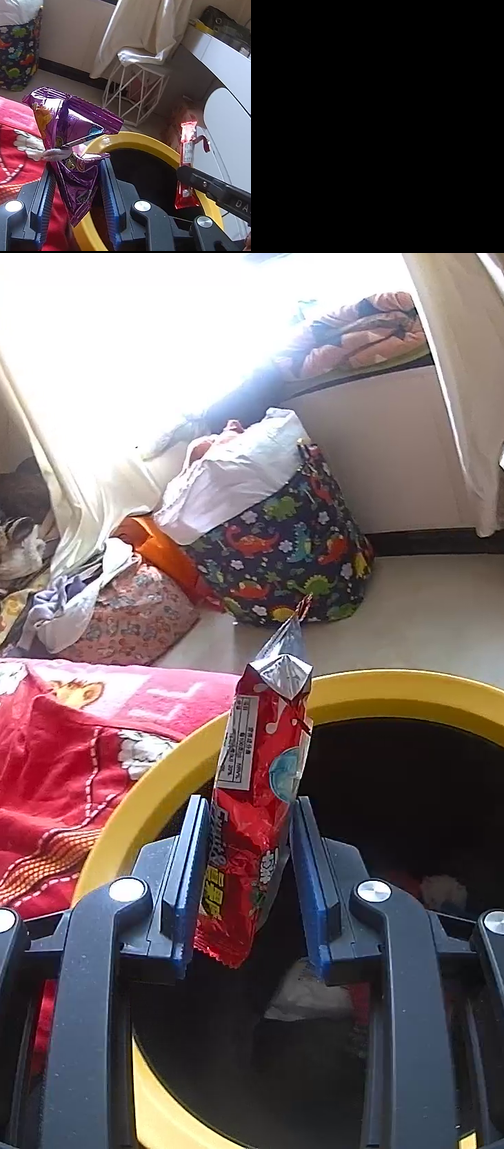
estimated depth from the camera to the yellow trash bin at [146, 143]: 37cm
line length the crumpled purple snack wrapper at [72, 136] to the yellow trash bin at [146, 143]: 27cm
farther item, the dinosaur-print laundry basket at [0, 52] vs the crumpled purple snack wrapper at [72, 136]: the dinosaur-print laundry basket
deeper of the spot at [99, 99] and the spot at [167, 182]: the spot at [99, 99]
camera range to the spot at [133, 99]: 153cm
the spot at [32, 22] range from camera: 95cm
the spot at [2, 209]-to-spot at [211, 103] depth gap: 75cm
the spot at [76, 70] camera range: 147cm
